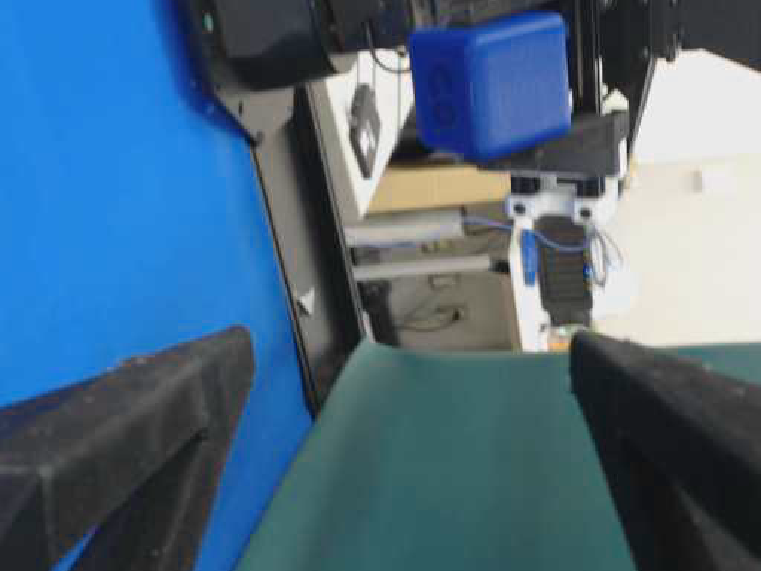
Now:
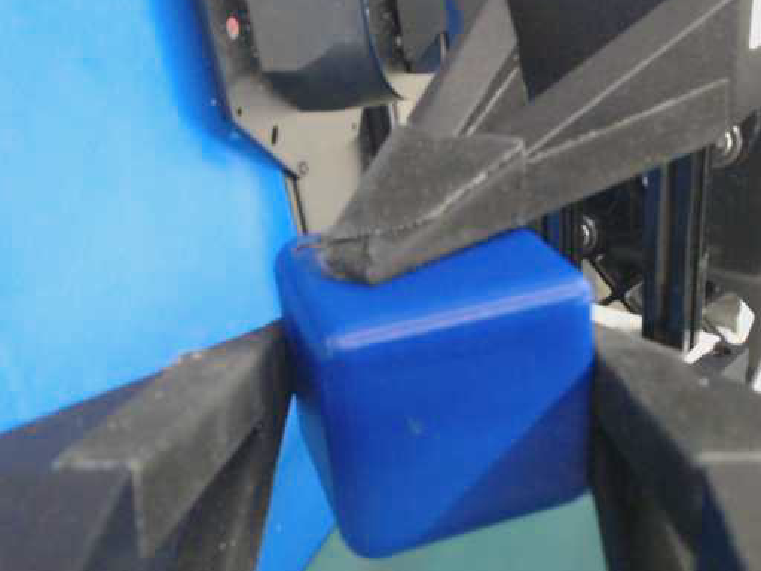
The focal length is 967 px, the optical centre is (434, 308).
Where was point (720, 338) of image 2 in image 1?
[614, 106]
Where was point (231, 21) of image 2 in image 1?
[207, 16]
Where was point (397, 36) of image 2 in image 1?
[332, 24]
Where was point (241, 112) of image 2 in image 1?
[219, 87]
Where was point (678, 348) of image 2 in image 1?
[594, 111]
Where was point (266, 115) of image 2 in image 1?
[234, 92]
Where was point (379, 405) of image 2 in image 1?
[494, 60]
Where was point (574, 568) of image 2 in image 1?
[501, 444]
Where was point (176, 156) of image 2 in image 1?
[175, 120]
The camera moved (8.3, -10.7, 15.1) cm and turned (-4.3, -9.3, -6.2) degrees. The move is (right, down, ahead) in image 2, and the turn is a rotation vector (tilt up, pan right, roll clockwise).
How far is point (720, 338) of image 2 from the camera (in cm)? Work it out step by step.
Same point in image 1: (614, 106)
Lens distortion: small
With the camera's turn undone = (614, 106) rotated by (4.3, 9.3, 6.2) degrees = (815, 48)
Shift in y = 48 − 338 = -290 px
Pixels from centre = 48 − 308 = -260 px
Depth = (focal length × move down − pixels from centre × move ahead) / shift = (967 × (-10.7) − (-260) × 15.1) / (-290) = (-10346.9 − (-3926)) / (-290) = -6420.9 / (-290) = 22.1 cm
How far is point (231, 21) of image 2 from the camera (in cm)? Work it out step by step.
Same point in image 1: (207, 16)
Lens distortion: small
With the camera's turn undone = (207, 16) rotated by (4.3, 9.3, 6.2) degrees = (400, -72)
Shift in x = 400 − 231 = 169 px
Pixels from centre = 400 − 434 = -34 px
Depth = (focal length × move right − pixels from centre × move ahead) / shift = (967 × 8.3 − (-34) × 15.1) / 169 = (8026.1 − (-513.4)) / 169 = 8539.5 / 169 = 50.5 cm
